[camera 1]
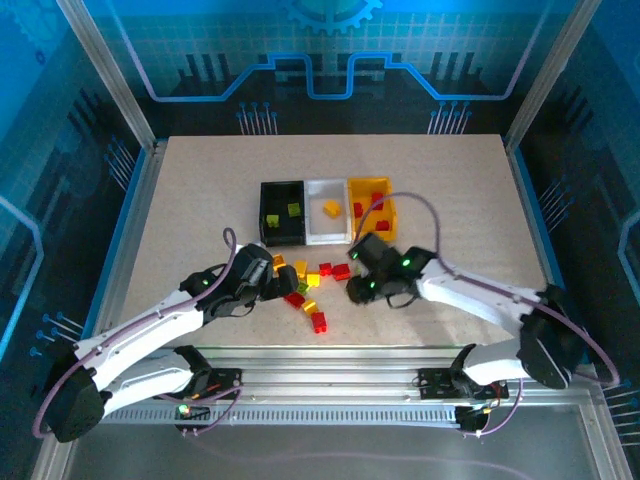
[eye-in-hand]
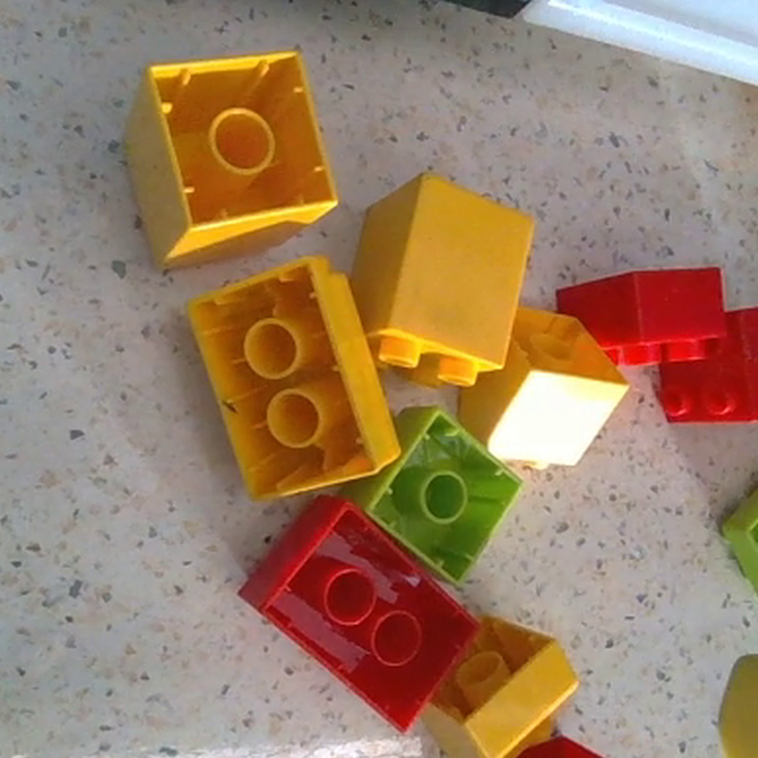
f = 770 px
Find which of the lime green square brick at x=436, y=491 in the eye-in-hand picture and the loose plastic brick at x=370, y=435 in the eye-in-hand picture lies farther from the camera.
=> The lime green square brick
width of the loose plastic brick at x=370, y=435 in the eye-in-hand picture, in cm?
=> 3.5 cm
